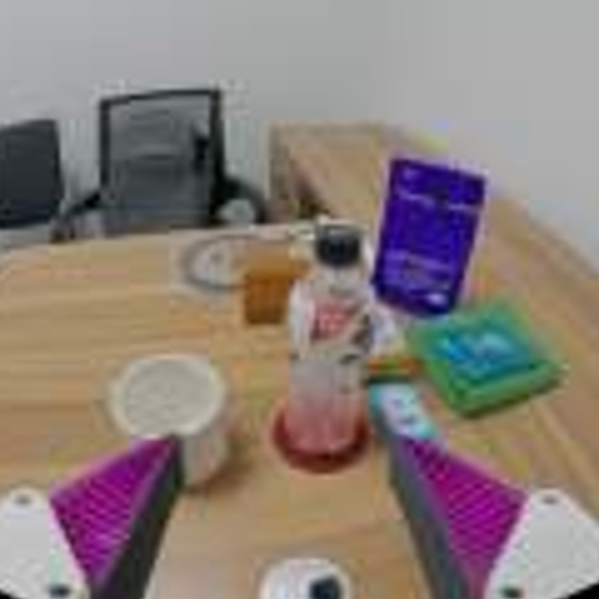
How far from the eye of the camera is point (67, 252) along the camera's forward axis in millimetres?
681

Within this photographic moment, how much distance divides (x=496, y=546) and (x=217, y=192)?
1.35m

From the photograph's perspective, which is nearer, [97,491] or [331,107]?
[97,491]

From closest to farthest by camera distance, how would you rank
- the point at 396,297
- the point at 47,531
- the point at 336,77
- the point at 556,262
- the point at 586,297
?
1. the point at 47,531
2. the point at 396,297
3. the point at 586,297
4. the point at 556,262
5. the point at 336,77

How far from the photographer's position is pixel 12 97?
4.510 ft

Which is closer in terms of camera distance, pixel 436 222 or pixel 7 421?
pixel 7 421

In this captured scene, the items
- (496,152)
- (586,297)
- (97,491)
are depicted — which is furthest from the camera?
(496,152)

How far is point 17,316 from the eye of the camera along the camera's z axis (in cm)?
52.5

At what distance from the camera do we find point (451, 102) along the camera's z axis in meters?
1.15

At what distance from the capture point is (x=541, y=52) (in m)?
0.75

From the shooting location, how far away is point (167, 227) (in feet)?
4.04

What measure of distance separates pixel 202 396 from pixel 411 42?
1.40 metres

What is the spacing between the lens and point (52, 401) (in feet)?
1.35

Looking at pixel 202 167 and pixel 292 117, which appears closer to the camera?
pixel 202 167

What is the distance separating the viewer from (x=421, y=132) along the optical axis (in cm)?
134.8

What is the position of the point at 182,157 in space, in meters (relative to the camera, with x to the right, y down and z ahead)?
(-0.347, -0.420, 1.216)

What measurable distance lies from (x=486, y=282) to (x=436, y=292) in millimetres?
152

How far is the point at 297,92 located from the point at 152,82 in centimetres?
60.4

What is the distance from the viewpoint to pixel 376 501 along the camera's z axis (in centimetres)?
34.6

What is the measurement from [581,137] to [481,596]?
0.94 meters

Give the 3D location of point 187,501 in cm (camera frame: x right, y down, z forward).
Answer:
(-9.5, 17.4, 33.7)

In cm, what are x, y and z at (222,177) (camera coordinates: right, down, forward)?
(-24.7, -39.0, 134.6)

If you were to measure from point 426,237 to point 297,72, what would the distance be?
1.42 meters
